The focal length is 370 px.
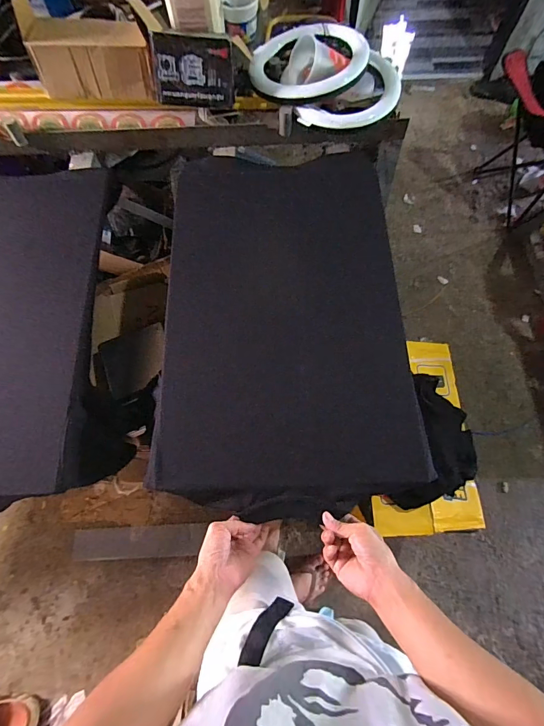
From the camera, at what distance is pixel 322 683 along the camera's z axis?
37.2cm

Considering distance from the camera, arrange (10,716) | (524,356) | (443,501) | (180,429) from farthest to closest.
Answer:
(524,356)
(10,716)
(443,501)
(180,429)

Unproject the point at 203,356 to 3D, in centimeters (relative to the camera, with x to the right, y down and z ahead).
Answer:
(-11.5, -1.1, 62.2)

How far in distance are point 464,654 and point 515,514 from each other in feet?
4.08

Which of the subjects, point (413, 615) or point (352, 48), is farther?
point (352, 48)

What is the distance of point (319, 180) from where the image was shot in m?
0.81

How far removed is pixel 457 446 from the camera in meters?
0.99

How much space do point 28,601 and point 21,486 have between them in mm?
1096

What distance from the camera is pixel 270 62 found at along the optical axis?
80.9 cm

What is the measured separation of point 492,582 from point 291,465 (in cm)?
119.4

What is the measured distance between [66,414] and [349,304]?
50.7 cm

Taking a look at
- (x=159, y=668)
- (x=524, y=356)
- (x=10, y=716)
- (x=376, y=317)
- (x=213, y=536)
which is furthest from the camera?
(x=524, y=356)

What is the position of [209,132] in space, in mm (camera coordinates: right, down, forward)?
(-134, -492, 794)

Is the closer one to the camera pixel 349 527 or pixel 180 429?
pixel 349 527

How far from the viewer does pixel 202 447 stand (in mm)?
585

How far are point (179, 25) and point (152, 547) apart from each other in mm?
1547

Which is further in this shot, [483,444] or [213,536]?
[483,444]

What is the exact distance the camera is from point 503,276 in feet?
5.48

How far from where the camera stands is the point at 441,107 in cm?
212.5

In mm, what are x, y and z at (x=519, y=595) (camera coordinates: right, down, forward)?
(857, 807, 1288)

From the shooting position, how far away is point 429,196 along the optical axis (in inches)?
73.47

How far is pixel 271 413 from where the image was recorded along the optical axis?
1.967 ft

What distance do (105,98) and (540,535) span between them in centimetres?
187.4
